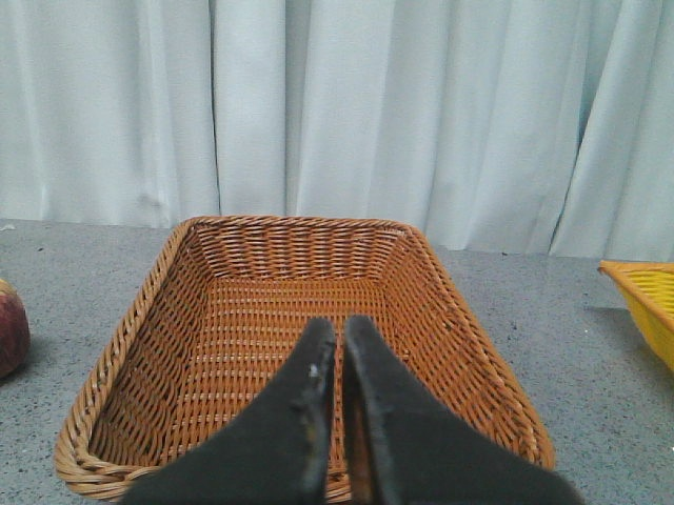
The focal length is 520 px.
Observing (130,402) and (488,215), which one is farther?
(488,215)

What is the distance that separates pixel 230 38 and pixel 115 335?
36.9cm

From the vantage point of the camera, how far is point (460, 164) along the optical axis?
654 mm

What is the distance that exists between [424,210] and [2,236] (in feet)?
1.641

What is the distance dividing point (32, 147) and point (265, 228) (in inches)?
12.56

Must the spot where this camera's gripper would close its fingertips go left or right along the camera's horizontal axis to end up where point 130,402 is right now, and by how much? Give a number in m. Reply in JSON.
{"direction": "left", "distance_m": 0.119}

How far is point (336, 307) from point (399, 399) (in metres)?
0.403

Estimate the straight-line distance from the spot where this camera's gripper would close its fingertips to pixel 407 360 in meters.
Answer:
0.313

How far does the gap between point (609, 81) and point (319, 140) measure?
33.4 centimetres

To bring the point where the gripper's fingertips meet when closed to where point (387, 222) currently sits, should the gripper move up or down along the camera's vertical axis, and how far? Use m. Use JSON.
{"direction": "up", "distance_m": 0.042}

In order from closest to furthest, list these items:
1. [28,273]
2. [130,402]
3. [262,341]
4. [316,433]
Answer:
[316,433]
[130,402]
[262,341]
[28,273]

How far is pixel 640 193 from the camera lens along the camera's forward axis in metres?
0.674

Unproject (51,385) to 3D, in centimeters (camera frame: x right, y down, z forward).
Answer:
(-20.2, 10.9, 37.0)

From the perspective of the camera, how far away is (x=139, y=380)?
1.040ft

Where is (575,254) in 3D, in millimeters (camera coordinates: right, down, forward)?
(311, 30, 683)

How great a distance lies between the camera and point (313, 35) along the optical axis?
0.575m

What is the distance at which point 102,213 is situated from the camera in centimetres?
65.2

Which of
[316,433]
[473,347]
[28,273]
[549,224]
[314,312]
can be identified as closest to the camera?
[316,433]

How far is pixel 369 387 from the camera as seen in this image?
79 mm

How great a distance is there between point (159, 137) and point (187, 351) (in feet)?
1.003

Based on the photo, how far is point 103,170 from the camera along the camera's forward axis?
0.631m

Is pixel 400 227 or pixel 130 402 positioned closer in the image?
pixel 130 402

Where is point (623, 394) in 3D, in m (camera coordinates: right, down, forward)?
(0.228, 0.130, 0.417)

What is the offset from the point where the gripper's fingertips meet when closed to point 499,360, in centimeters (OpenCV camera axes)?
(10.3, 4.9, 21.4)

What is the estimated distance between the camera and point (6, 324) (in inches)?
14.01

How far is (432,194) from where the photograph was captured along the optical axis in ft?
2.186
